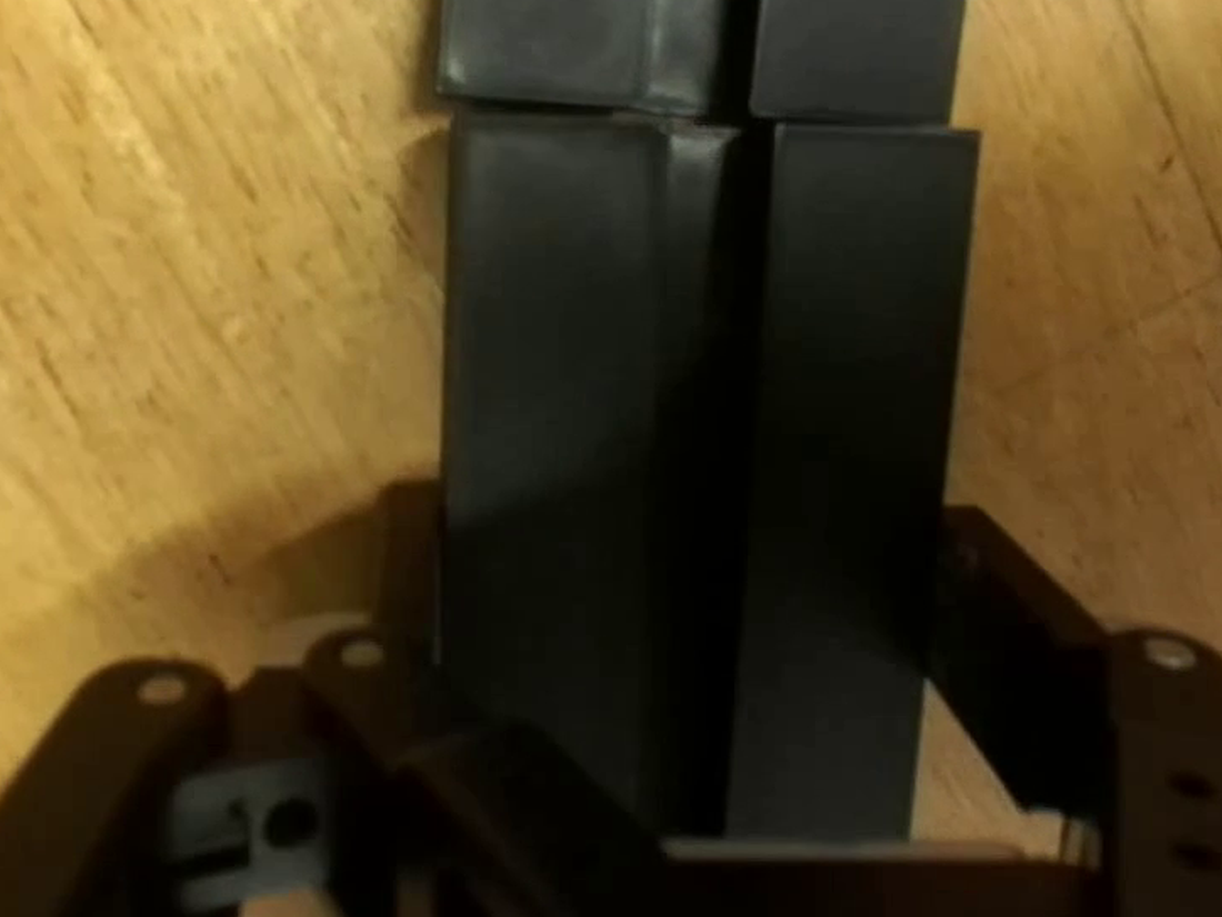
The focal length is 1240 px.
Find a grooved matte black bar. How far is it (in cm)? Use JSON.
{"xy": [589, 590], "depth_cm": 15.3}
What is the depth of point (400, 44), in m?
0.16
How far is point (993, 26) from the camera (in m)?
0.17
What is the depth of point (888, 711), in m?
0.16
